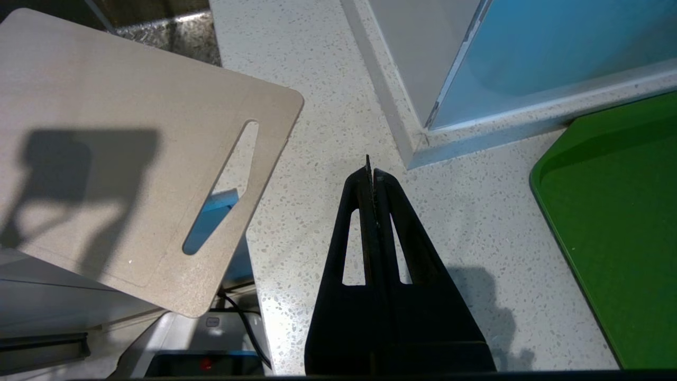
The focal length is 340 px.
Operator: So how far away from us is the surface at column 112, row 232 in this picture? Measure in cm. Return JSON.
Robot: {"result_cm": 31.1}
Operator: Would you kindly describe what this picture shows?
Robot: A black gripper points over a pale speckled countertop, with a beige board with a slot in it on the left, a green tray-like object on the right and a blue panel at the top right.
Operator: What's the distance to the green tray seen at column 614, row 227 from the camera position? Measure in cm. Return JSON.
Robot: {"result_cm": 34.7}
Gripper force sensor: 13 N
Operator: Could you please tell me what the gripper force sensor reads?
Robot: 13 N
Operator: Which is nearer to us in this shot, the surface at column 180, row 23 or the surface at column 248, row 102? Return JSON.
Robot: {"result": "surface at column 248, row 102"}
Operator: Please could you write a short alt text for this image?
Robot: Wrist-camera view of a black gripper above a speckled kitchen-style counter.
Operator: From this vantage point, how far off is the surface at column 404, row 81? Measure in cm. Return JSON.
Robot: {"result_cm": 35.1}
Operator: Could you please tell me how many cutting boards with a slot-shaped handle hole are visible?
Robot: Just one
